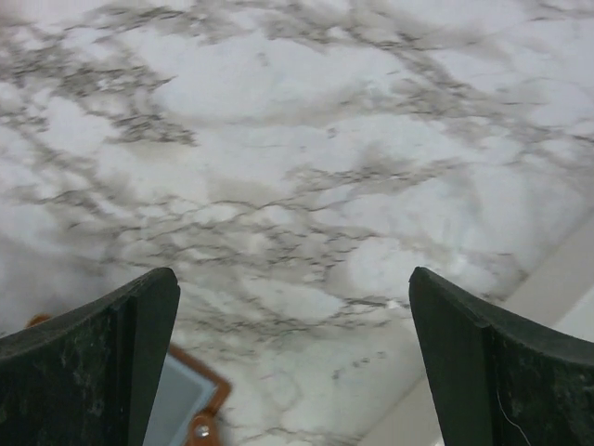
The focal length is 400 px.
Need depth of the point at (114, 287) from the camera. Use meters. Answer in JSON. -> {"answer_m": 0.306}
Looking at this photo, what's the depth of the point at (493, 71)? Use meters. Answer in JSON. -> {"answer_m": 0.295}
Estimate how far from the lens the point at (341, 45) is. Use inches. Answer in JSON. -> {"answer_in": 12.0}
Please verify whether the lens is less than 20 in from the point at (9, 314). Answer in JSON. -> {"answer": true}
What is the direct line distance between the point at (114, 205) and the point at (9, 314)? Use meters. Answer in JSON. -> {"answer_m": 0.117}
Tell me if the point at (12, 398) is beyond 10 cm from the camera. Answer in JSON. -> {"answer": false}
